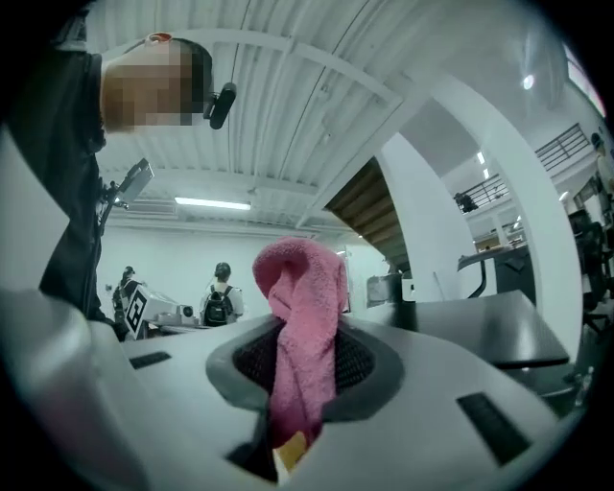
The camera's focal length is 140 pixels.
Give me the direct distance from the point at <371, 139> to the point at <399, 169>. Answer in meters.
0.48 metres

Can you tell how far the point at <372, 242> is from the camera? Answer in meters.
2.92 metres

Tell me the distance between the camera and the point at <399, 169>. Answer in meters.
1.41 metres

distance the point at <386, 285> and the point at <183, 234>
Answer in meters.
4.30 metres

